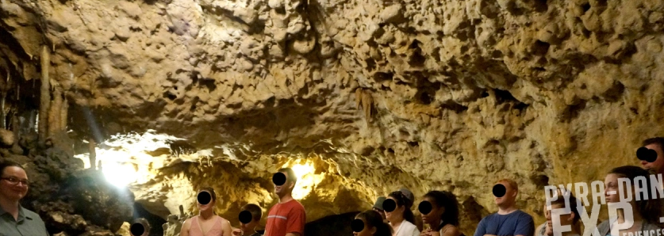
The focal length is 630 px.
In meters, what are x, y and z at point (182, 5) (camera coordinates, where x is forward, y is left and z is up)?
(6.42, 1.53, 1.16)

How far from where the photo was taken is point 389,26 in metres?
5.79

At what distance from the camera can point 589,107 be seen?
474cm

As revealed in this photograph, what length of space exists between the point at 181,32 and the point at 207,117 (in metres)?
0.96

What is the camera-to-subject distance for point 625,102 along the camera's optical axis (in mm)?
4441

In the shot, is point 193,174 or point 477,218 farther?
point 193,174

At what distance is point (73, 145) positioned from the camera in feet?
22.4

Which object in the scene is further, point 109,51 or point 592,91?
point 109,51

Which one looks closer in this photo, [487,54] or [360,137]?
[487,54]

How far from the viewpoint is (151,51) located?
6.45 m

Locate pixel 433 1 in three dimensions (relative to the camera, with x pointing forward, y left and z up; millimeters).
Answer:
(5277, -840, 963)

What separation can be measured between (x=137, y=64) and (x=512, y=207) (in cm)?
421

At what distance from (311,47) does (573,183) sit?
293cm

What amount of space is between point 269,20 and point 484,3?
7.79ft

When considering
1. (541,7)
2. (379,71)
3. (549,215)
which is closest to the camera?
(549,215)

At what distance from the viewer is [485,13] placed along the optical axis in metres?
4.86

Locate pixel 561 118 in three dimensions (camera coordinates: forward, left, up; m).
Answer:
(4.91, -1.75, 0.00)

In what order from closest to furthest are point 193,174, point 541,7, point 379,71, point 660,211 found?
point 660,211 → point 541,7 → point 379,71 → point 193,174

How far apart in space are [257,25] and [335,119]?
1398 millimetres

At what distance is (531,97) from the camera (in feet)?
17.4

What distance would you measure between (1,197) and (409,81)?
12.7ft

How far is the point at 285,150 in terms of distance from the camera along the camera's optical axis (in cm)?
758

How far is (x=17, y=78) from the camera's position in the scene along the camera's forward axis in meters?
6.31
